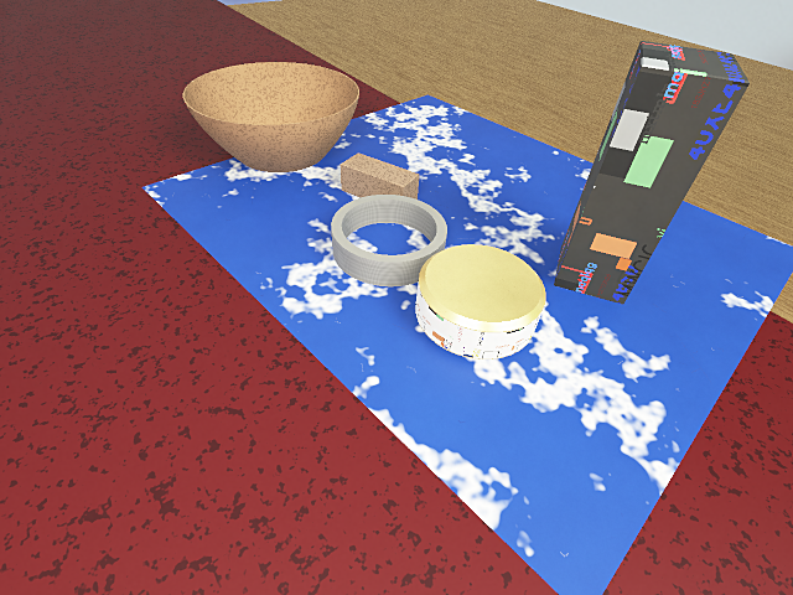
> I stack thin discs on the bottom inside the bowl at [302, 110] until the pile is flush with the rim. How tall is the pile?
6.3 centimetres
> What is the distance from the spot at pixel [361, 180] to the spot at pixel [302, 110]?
16.6 centimetres
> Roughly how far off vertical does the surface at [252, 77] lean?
21 degrees
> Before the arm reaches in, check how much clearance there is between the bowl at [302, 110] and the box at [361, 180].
2.8 centimetres
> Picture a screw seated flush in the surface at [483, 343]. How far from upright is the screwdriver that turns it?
90 degrees
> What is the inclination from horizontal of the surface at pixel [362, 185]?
90 degrees
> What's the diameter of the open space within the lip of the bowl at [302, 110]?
16.5 centimetres
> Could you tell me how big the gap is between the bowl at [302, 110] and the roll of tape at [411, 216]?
8.0 centimetres
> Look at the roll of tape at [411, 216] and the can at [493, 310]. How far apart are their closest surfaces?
0.8 centimetres
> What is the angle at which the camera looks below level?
44 degrees
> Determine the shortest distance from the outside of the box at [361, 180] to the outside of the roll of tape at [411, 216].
0.7 centimetres
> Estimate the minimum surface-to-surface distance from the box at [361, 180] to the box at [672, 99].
13.8 centimetres
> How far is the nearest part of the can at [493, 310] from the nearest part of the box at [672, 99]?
3.3 centimetres
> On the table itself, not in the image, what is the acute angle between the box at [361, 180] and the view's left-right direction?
32 degrees
